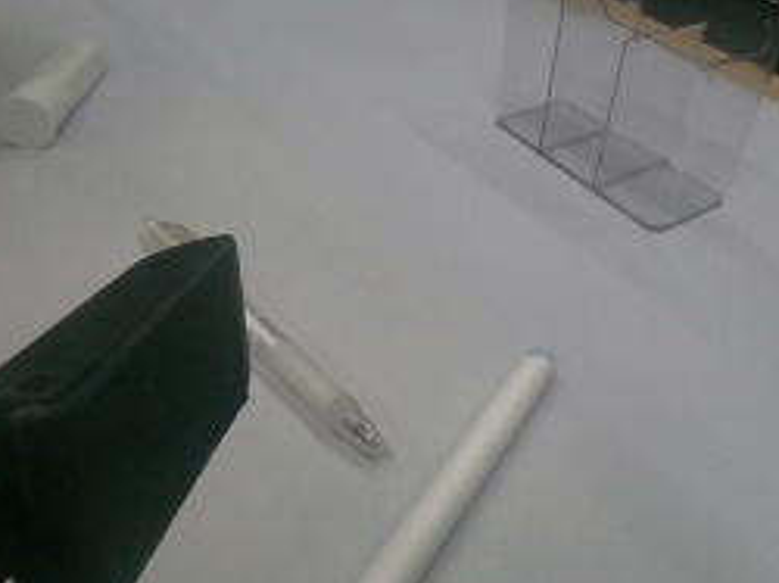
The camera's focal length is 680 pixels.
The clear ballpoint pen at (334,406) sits 219 millimeters from the camera.
